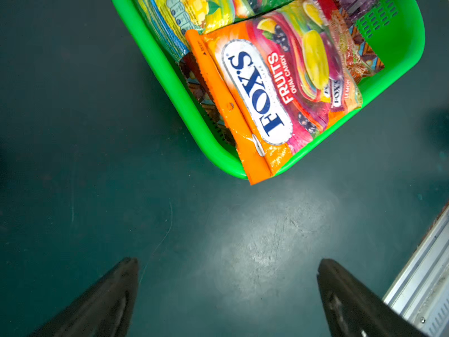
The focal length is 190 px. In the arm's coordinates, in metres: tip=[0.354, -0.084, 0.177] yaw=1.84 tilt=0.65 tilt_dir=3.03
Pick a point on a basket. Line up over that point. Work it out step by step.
Basket: pixel (391, 27)
Spot straight below the gripper: (196, 219)
Error right in the picture ~ 0.282 m
Error up in the picture ~ 0.266 m
Picture right, in the arm's axes = (cos(yaw), sin(yaw)) = (cos(1.84), sin(1.84)) = (-0.266, 0.964)
Picture up, in the arm's axes = (-sin(yaw), cos(yaw)) = (-0.964, -0.266)
Move = error right * picture right + error up * picture up = 0.282 * (-0.266, 0.964) + 0.266 * (-0.964, -0.266) = (-0.331, 0.201) m
New position = tip + move = (0.354, -0.084) + (-0.331, 0.201) = (0.023, 0.117) m
Length of the move = sqrt((-0.331)**2 + 0.201**2) = 0.387 m
Already lined up (within 0.02 m)? 0.387 >= 0.02, so no
